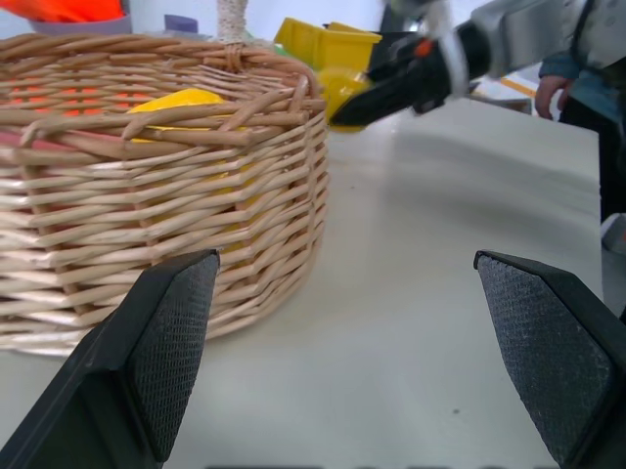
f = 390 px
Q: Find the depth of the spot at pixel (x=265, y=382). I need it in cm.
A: 16.9
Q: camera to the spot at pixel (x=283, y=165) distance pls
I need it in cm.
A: 15.8
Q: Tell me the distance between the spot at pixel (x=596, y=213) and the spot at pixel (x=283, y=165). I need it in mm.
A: 351
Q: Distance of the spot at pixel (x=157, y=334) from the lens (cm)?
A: 6.7
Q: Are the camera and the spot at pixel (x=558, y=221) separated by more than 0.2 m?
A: Yes
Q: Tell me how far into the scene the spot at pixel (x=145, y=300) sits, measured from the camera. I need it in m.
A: 0.069
